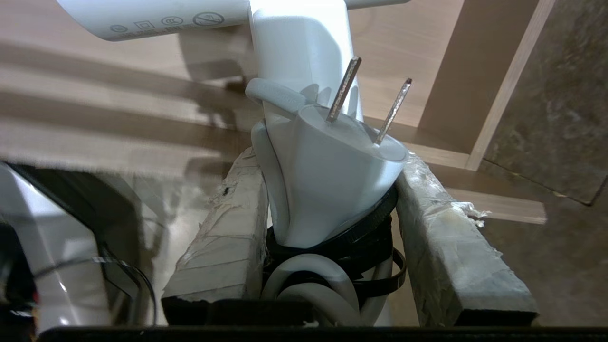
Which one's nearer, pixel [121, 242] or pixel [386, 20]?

Pixel [386, 20], it seems.

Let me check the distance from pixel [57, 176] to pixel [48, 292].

It comes to 17.0 centimeters.

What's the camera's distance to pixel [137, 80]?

About 32.4 centimeters from the camera.

